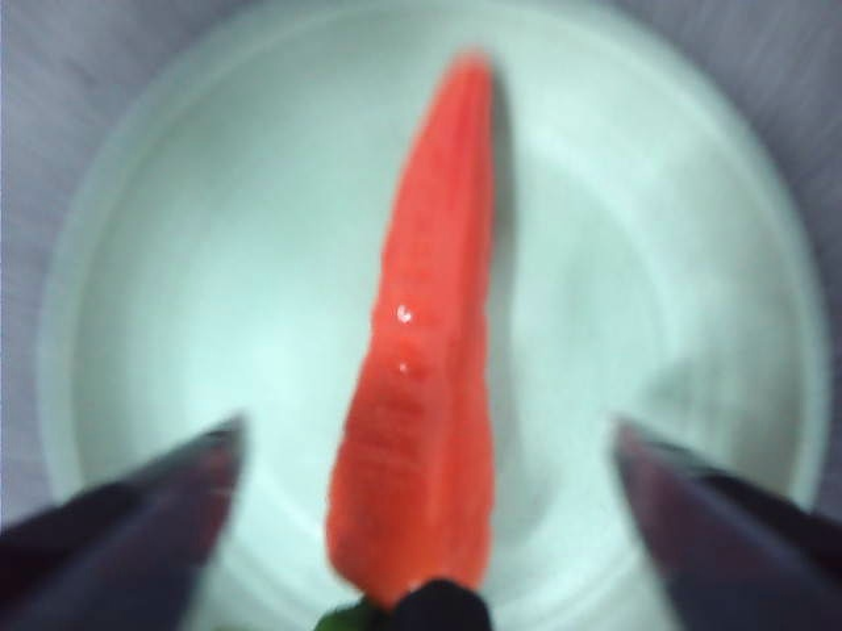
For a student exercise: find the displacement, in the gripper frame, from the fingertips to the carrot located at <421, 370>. Your fingertips get to the carrot located at <421, 370> if you move the hand 0.00m to the left, 0.01m up and 0.01m forward.
